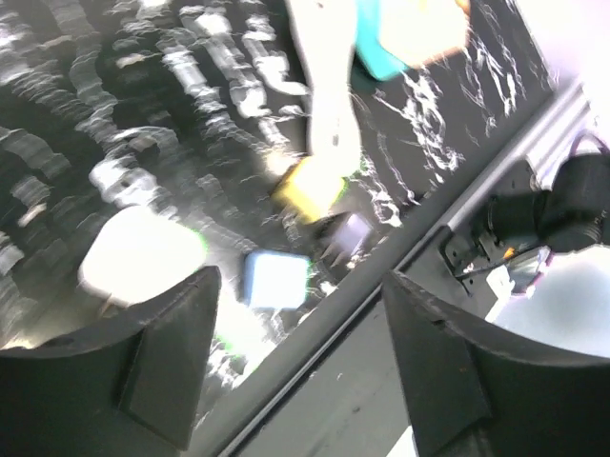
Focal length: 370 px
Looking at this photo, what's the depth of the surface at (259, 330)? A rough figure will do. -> I'd say 32 cm.
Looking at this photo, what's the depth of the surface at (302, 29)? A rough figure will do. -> I'd say 33 cm.
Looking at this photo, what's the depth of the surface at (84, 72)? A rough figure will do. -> I'd say 27 cm.
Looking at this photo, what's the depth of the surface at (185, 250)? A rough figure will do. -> I'd say 28 cm.
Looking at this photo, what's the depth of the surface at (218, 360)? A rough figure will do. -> I'd say 30 cm.
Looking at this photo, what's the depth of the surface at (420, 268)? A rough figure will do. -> I'd say 40 cm.
